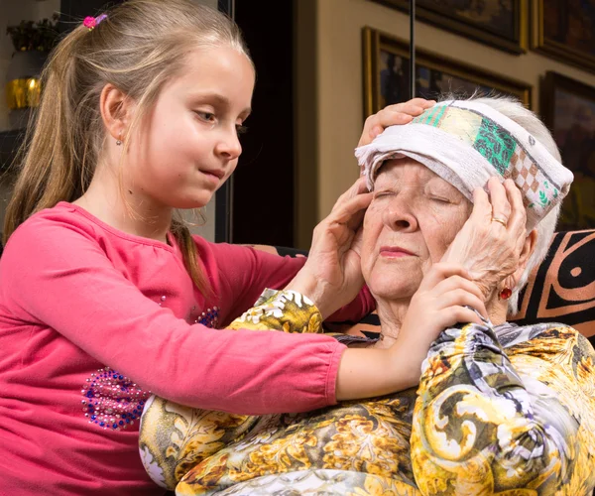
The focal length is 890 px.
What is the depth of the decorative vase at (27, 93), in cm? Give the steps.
Edges: (29, 50), (14, 129)
Physical size ≈ 28.8 cm
Apparent size = √((29 − 14)² + (129 − 50)²) = 80 px
Depth = focal length × physical size / apparent size = 890 × 28.8 / 80 = 320.4 cm
